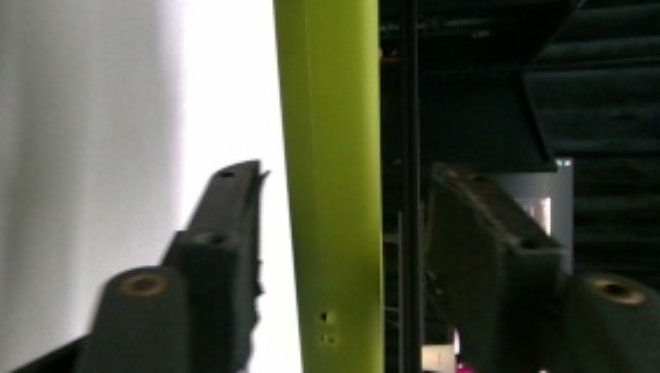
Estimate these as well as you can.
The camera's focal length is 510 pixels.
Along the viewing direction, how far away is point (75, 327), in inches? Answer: 5.7 in.
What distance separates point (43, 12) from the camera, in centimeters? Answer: Estimated at 12.9 cm.
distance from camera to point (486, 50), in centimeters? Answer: Maybe 175.4 cm.
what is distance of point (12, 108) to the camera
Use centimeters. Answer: I'd estimate 12.0 cm.
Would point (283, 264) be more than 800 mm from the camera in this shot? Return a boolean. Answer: false
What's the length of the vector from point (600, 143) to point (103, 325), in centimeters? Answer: Around 231.4 cm.
